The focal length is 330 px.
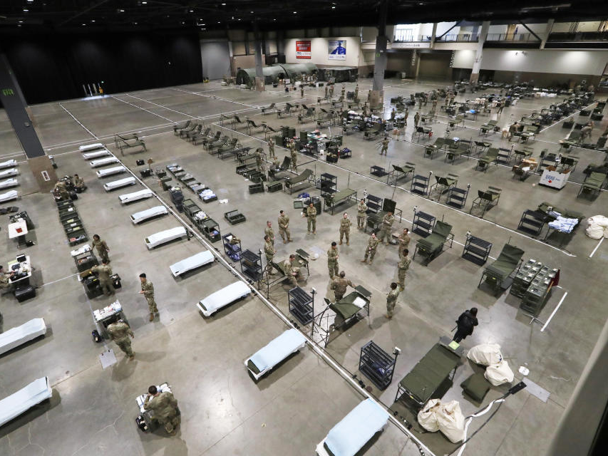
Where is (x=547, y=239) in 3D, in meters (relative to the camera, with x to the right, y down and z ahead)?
(10.68, 0.48, 14.94)

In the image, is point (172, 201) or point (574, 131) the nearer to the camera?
point (172, 201)

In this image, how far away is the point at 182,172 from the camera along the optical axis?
21194mm

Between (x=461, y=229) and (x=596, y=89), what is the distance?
4197 cm

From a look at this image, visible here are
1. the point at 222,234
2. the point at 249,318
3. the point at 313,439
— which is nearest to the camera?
the point at 313,439

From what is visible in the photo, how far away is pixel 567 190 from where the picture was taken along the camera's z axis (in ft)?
62.9

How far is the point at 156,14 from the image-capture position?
112 ft

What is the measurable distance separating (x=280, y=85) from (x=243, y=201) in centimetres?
4245

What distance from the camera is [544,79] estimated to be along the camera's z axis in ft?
155

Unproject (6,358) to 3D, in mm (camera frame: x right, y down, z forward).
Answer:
(-9317, 4084, 10128)

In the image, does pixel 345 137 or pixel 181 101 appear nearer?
pixel 345 137

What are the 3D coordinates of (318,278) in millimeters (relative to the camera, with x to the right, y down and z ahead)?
(561, 1928, 12795)

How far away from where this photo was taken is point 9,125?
36.6m

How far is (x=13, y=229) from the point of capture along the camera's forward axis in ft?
48.1

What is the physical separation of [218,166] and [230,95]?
94.5 feet

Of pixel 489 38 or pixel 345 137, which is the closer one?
pixel 345 137

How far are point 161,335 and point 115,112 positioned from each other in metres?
37.6

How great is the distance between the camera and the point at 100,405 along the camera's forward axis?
883 centimetres

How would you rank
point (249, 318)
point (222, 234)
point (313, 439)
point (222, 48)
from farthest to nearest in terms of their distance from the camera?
point (222, 48) → point (222, 234) → point (249, 318) → point (313, 439)

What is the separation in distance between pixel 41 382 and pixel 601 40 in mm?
58084

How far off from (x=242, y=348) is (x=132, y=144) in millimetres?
21045

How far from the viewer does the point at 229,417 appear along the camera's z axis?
8.58 metres

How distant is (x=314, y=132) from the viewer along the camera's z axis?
26.8 m
